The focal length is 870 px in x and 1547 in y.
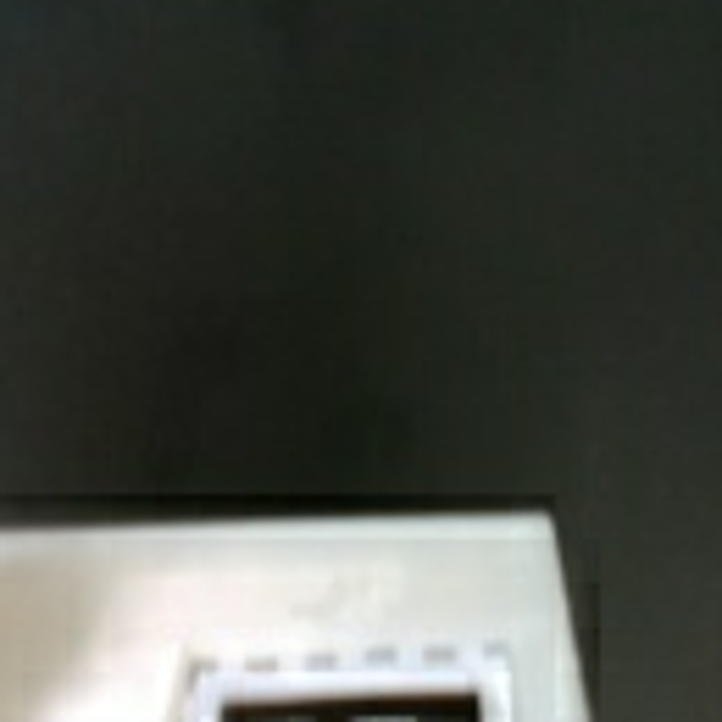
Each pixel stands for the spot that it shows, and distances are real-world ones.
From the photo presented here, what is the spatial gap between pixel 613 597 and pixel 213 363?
0.222 feet

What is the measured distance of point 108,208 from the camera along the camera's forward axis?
134mm

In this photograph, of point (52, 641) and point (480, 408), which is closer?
point (52, 641)

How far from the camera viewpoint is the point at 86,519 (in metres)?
0.143

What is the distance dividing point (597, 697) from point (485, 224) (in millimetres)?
50

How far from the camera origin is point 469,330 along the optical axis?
0.441ft

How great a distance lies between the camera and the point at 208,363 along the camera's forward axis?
0.137m

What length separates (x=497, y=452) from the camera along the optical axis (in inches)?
5.42

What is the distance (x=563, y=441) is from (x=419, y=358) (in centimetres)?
2.4

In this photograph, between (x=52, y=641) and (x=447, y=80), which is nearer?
(x=52, y=641)

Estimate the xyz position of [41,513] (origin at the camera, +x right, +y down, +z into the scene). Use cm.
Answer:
(-5.0, 1.4, 14.3)

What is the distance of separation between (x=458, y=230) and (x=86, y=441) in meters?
0.061

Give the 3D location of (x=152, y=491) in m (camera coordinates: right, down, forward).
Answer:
(-0.033, 0.012, 0.141)

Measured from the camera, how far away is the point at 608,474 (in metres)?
0.137

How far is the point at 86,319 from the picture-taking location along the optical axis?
137 mm

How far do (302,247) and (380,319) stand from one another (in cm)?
1.3

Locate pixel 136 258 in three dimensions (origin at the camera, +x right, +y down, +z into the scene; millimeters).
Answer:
(-33, -9, 135)

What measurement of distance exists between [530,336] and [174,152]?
0.055 metres

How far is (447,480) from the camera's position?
139 millimetres

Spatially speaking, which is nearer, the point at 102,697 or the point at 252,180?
the point at 102,697

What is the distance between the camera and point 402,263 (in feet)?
0.437
